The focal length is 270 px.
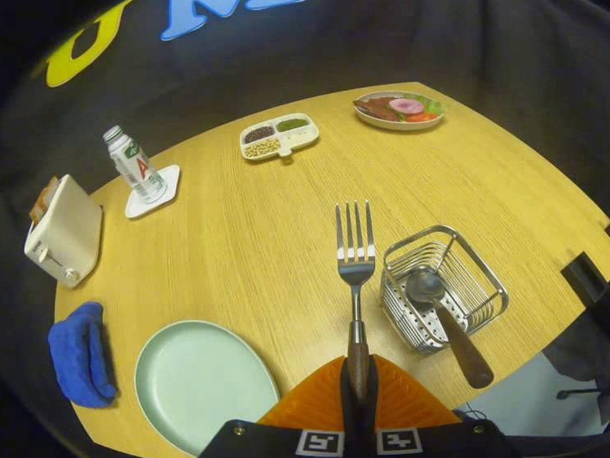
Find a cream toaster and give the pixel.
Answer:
[64, 233]

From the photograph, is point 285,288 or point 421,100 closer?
point 285,288

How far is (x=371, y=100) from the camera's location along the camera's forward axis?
553 millimetres

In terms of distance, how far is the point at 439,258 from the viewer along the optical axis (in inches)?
9.50

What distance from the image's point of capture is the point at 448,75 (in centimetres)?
62.2

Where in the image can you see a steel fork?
(355,253)

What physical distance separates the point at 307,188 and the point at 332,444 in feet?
1.24

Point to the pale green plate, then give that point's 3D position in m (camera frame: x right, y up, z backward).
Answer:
(200, 384), at (-0.129, -0.190, -0.235)

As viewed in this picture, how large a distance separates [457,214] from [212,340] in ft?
1.17

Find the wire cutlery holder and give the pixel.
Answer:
(444, 291)

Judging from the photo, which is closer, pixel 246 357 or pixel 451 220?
pixel 246 357

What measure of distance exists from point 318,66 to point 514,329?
73.7cm

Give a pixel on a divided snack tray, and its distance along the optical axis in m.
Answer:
[279, 137], 0.495 m

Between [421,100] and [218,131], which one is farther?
[218,131]

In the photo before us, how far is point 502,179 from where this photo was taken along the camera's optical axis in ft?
1.11

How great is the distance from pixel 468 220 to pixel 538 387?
1070 millimetres

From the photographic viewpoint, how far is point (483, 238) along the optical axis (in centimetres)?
28.5

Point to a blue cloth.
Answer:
[81, 355]

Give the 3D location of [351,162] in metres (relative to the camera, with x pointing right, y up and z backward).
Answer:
(0.071, 0.127, -0.423)

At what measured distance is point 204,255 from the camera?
1.191ft

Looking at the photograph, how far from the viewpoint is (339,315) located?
270 mm

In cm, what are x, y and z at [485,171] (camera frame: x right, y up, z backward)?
(28.6, 11.7, -35.6)

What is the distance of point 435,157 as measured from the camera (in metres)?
0.40
